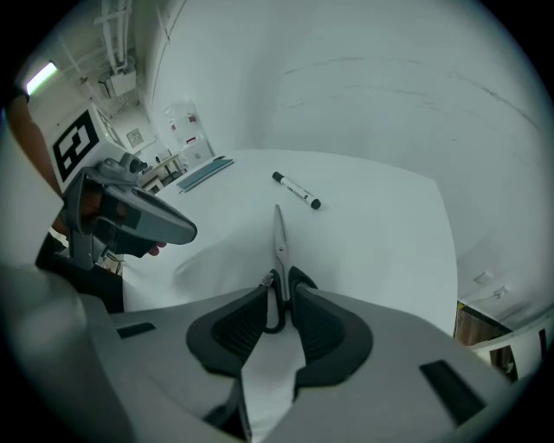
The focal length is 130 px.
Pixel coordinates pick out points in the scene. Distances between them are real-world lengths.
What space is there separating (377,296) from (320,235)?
94mm

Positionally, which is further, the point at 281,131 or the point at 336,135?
the point at 281,131

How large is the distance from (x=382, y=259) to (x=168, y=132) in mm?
3613

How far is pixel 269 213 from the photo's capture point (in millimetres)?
211

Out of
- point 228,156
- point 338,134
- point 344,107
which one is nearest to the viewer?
point 344,107

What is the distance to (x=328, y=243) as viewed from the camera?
5.99 inches

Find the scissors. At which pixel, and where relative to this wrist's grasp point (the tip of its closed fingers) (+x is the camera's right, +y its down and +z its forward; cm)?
(280, 238), offset (1.0, -3.2, 6.0)

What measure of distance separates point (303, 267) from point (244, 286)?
6.9 cm

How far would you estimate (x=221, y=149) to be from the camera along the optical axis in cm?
111.4

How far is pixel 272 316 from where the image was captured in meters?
0.119

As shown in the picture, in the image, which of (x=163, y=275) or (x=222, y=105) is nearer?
(x=163, y=275)

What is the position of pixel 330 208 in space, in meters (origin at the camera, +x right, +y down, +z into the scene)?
(0.080, -0.020, 0.192)

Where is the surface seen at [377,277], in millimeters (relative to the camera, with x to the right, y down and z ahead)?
(104, 58, 111)

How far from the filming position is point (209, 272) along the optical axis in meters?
0.154

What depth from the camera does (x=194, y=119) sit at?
101.4cm

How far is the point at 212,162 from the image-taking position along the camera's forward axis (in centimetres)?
51.2

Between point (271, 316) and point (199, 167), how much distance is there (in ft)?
2.231

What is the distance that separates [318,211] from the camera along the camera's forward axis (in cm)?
19.3
